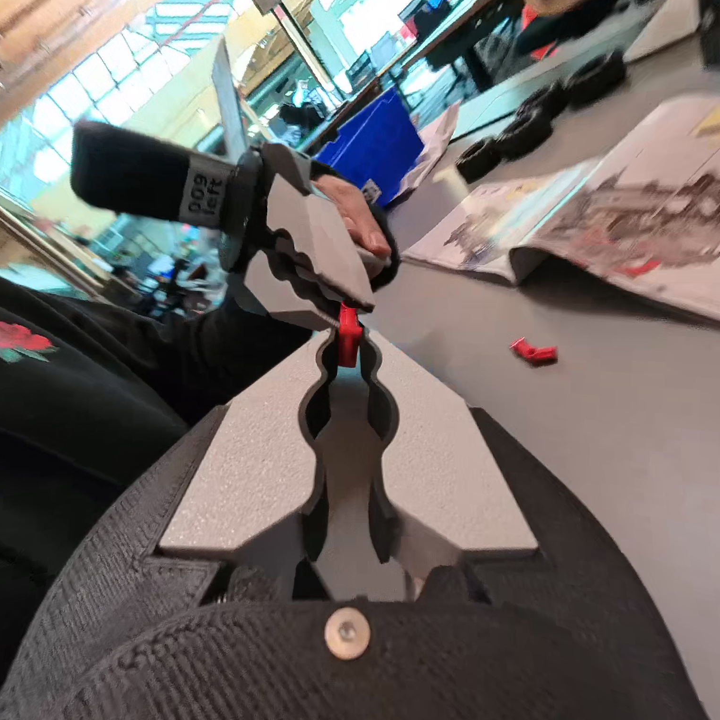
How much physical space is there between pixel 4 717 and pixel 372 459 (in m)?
0.228

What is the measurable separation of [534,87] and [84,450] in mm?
721

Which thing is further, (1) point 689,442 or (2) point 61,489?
(2) point 61,489

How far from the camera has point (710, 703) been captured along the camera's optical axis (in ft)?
0.365

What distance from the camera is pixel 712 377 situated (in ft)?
0.552

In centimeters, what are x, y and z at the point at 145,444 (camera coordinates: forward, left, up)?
(26.7, 15.4, -6.0)

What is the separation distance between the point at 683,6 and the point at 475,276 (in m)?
0.400

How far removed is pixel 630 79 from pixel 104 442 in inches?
22.86

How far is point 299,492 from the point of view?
0.237 ft

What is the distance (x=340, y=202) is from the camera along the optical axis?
0.228 metres

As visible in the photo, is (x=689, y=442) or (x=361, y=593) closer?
(x=689, y=442)

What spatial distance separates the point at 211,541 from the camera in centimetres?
6.3

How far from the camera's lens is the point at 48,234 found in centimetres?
472.4

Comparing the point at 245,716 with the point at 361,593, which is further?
the point at 361,593

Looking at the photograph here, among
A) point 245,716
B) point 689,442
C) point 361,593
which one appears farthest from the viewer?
point 361,593

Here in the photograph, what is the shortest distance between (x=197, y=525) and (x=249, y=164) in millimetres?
216

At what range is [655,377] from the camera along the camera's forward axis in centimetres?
18.4

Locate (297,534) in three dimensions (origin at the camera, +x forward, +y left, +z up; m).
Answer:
(0.070, 0.012, -0.032)

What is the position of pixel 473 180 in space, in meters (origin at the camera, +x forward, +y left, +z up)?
(0.493, -0.142, 0.227)

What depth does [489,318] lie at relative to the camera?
0.288 meters

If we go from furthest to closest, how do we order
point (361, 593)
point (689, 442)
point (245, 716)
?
point (361, 593), point (689, 442), point (245, 716)

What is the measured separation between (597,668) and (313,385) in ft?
0.246

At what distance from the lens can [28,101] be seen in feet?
12.812
